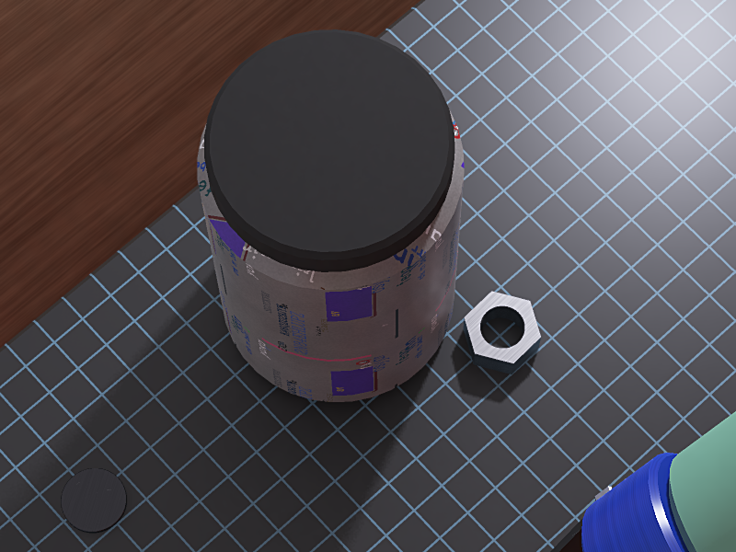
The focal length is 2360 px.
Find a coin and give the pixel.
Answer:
(94, 500)

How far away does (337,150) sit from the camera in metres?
0.762

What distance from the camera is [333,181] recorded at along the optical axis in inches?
29.84

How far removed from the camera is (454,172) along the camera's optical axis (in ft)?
2.550

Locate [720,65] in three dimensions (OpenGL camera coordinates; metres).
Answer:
(0.140, 0.083, -0.935)

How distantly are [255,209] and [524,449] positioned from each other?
0.588 ft

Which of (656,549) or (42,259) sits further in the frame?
(42,259)

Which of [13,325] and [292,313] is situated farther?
[13,325]

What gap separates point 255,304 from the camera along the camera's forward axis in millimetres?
806

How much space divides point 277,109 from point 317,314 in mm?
72

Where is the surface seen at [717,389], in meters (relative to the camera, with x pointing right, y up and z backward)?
(0.131, -0.043, -0.888)

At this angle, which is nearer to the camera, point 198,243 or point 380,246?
point 380,246

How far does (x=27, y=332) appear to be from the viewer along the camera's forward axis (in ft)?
2.947

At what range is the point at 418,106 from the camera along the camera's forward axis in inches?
30.20

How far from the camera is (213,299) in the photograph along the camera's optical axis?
902mm

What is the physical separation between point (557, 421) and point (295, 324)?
0.428 ft

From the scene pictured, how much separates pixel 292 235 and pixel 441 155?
2.17 inches

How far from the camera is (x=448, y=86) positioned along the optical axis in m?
0.933
